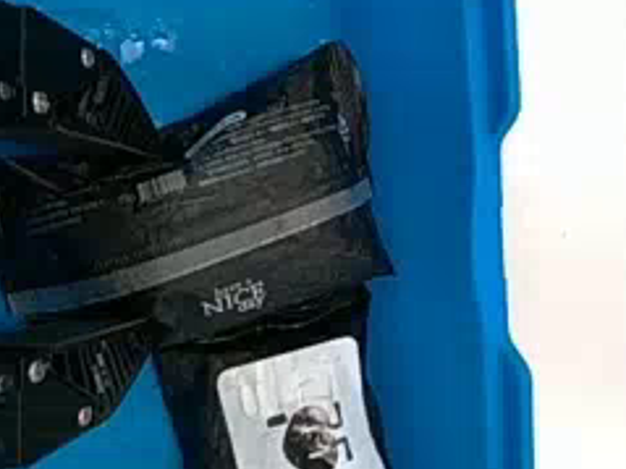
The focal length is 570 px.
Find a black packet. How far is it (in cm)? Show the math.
Position in the image: (268, 399)
Opposite edges: (185, 455), (378, 420)
Size in pixels = sqrt((378 - 185)^2 + (455 - 420)^2) = 196 px
Real size ≈ 7.4 cm
Depth = focal length * real size / size in pixels = 570 * 7.4 / 196 = 21.5 cm
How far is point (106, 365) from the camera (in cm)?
14.5
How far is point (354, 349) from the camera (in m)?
0.220
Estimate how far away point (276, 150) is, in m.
0.190
